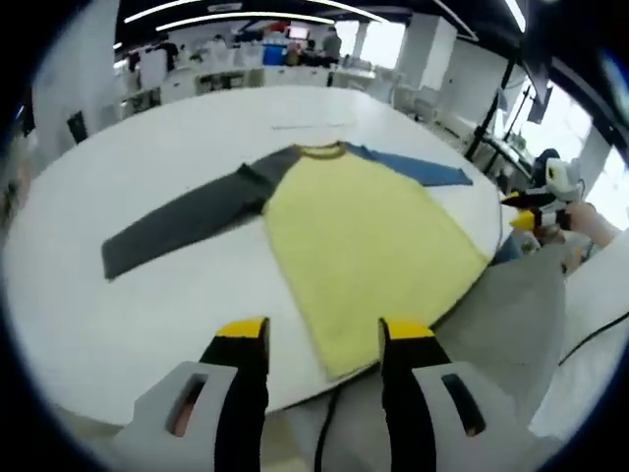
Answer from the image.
est. distance the spot at (166, 149) to the spot at (335, 104) (centimetres): 69.2
the spot at (369, 278)–the spot at (390, 260) distance (centimetres): 5.1
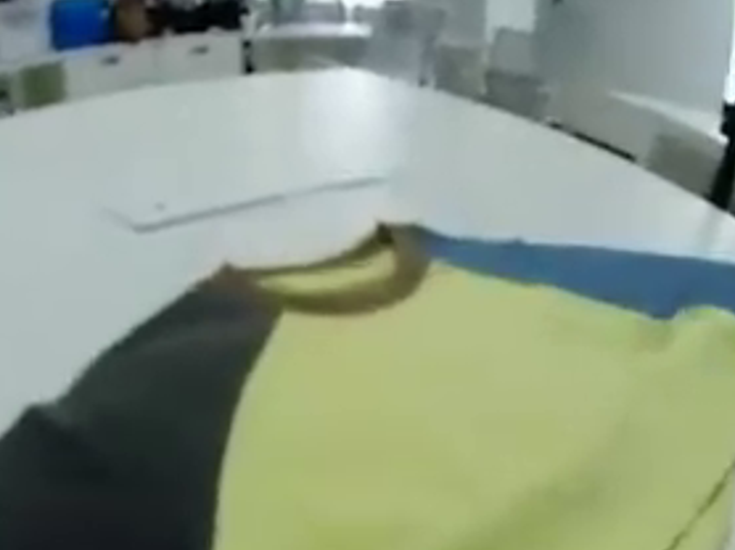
est. distance the garment at (442, 469) to the spot at (157, 503) (centimetres): 10.6
the spot at (3, 400)–the spot at (437, 310) distance (centimetres): 22.6
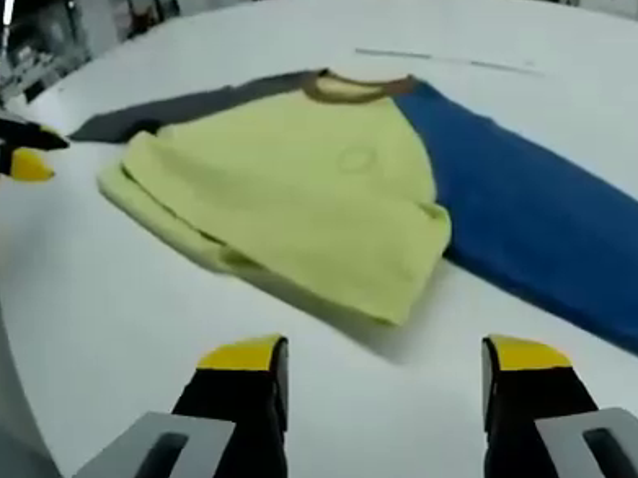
est. distance the blue sleeve at (601, 253) to the spot at (477, 302) (centimetres): 8.5
the spot at (198, 356)–the spot at (483, 28) distance (centimetres): 62.8
